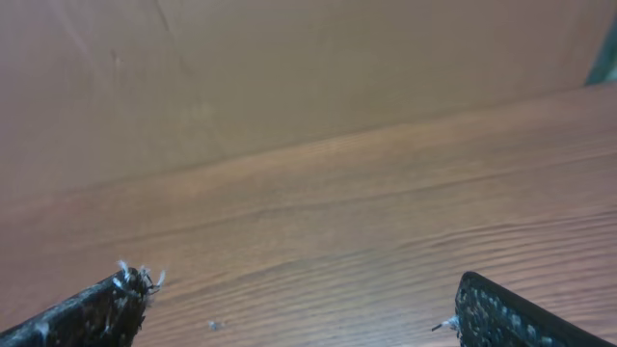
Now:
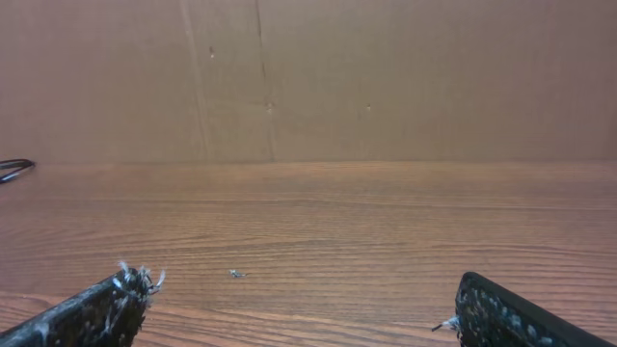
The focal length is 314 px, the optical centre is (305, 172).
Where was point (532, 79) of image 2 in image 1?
[480, 26]
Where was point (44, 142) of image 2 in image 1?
out of view
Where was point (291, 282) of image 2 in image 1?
[271, 324]
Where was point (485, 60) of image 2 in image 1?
[429, 13]
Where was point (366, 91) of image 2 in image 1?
[306, 69]
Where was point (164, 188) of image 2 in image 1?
[116, 222]
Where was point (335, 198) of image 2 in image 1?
[297, 200]
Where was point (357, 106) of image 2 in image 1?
[300, 87]
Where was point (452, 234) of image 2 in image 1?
[417, 227]
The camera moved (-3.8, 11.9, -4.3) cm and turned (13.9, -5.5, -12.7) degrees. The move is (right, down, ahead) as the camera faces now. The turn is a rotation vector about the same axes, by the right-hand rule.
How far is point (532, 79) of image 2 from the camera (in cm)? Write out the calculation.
Match in image 1: (480, 26)
Lens distortion: small
Corrected for the turn = (480, 26) rotated by (-13.9, 5.5, 12.7) degrees = (529, 148)
Disparity in y = 148 - 79 = 69 px
Pixels from centre = 148 - 172 = -24 px
Depth = (focal length * move down - pixels from centre * move ahead) / disparity = (314 * 11.9 - (-24) * (-4.3)) / 69 = (3736.6 - 103.2) / 69 = 3633.4 / 69 = 52.7 cm
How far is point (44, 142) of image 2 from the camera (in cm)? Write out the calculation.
Match in image 1: out of view, so can't triangulate
Estimated depth: about 73.5 cm
